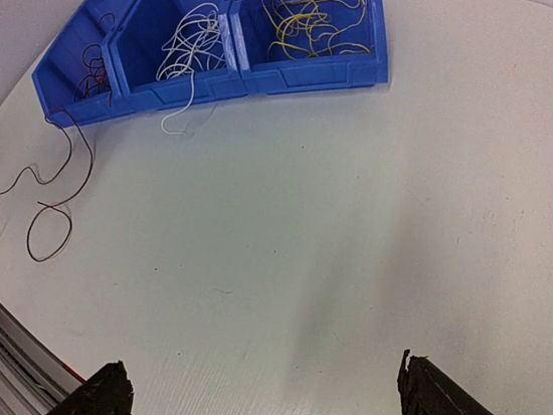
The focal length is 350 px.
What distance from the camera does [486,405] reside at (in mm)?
209

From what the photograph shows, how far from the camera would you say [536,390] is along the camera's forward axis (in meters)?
0.202

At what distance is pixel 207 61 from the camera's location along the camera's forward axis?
1.397 ft

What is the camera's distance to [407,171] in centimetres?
31.4

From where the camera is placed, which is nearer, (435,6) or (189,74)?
(189,74)

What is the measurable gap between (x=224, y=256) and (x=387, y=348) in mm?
166

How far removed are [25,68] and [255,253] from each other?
0.789 metres

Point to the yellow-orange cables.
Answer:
(314, 14)

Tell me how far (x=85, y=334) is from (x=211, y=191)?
0.207 meters

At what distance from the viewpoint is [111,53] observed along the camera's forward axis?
13.66 inches

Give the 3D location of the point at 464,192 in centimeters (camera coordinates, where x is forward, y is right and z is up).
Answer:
(29.2, 17.6, 1.4)

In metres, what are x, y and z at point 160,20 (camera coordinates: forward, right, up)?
(0.429, -0.165, 0.270)

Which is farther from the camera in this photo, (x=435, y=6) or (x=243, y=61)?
(x=435, y=6)

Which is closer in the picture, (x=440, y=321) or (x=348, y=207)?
(x=440, y=321)

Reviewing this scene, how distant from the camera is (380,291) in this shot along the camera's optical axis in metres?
0.273

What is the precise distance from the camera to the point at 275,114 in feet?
1.245

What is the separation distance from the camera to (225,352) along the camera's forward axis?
0.278 meters

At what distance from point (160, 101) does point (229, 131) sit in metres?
0.095
